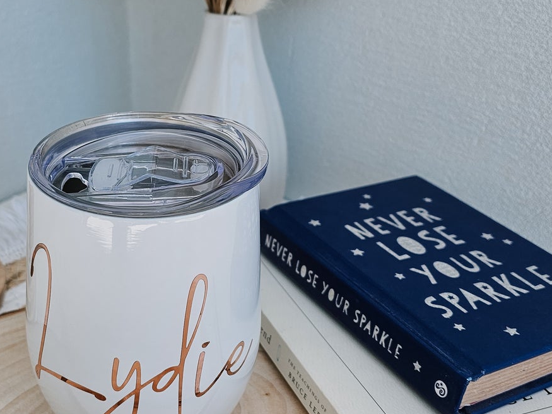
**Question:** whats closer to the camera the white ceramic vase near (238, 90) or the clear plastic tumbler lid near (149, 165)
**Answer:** clear plastic tumbler lid

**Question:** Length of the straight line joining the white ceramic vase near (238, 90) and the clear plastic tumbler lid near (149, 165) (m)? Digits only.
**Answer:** 0.141

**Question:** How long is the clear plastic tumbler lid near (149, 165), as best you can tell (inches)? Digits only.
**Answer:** 3.2

